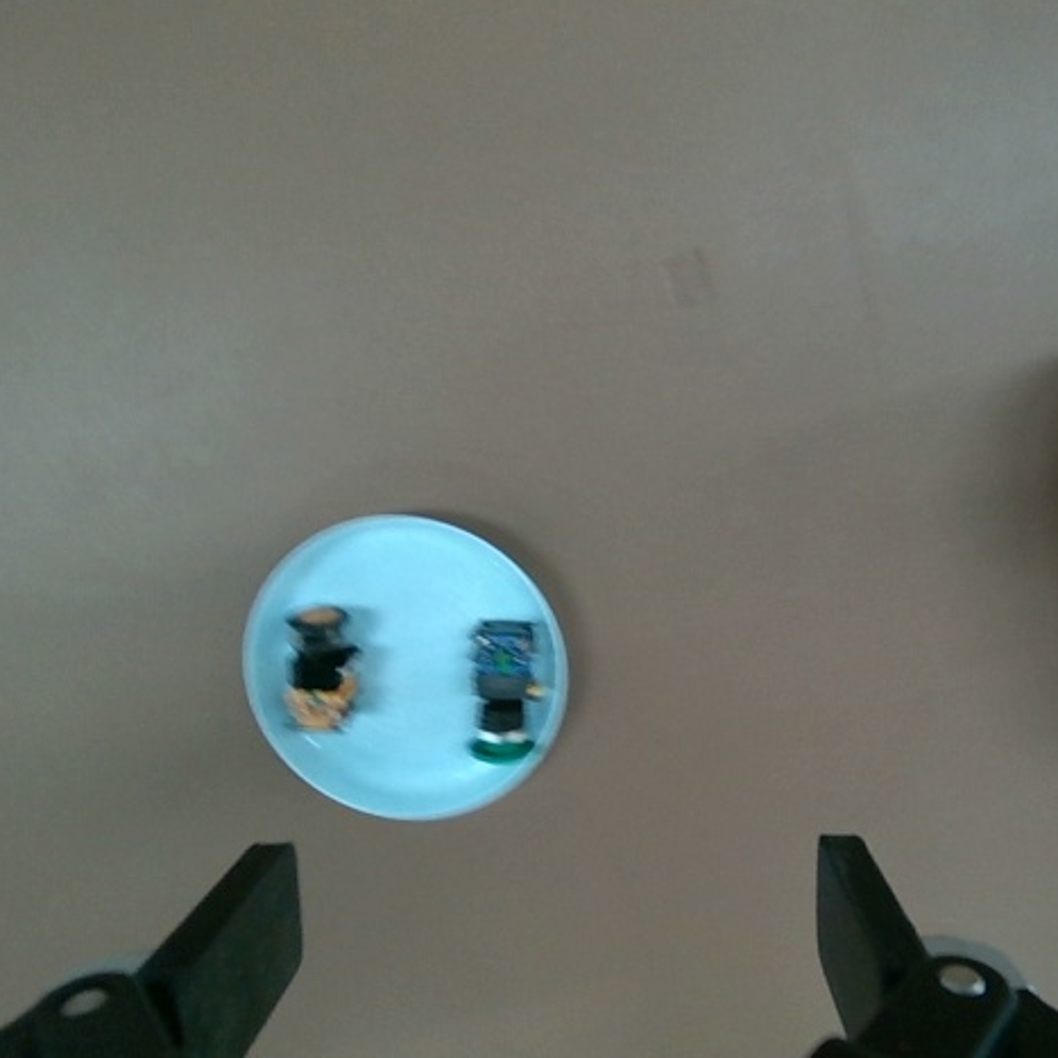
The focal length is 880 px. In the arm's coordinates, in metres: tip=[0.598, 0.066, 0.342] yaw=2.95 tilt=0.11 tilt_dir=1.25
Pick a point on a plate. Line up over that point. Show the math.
Plate: pixel (411, 775)
Going straight down, the gripper lands at: (608, 512)
Gap right in the picture ≈ -0.125 m
Gap up in the picture ≈ -0.160 m
Picture right, in the arm's axes = (cos(yaw), sin(yaw)) = (cos(2.95), sin(2.95)) = (-0.982, 0.190)
Picture up, in the arm's axes = (-sin(yaw), cos(yaw)) = (-0.190, -0.982)
Move = gap right × picture right + gap up × picture up = -0.125 × (-0.982, 0.190) + (-0.160) × (-0.190, -0.982) = (0.153, 0.133) m
New position = tip + move = (0.598, 0.066) + (0.153, 0.133) = (0.751, 0.199) m
Length of the move = √(0.153² + 0.133²) = 0.203 m
Lined up already (within 0.02 m)? 0.203 ≥ 0.02, so no
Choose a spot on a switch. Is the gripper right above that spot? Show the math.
Switch: pixel (322, 667)
Going straight down, the gripper lands at: (608, 512)
Gap right in the picture ≈ -0.163 m
Gap up in the picture ≈ -0.079 m
Picture right, in the arm's axes = (cos(yaw), sin(yaw)) = (cos(2.95), sin(2.95)) = (-0.982, 0.190)
Picture up, in the arm's axes = (-sin(yaw), cos(yaw)) = (-0.190, -0.982)
Move = gap right × picture right + gap up × picture up = -0.163 × (-0.982, 0.190) + (-0.079) × (-0.190, -0.982) = (0.175, 0.047) m
New position = tip + move = (0.598, 0.066) + (0.175, 0.047) = (0.773, 0.113) m
Length of the move = √(0.175² + 0.047²) = 0.181 m
Lined up (within 0.02 m)? 0.181 ≥ 0.02, so no
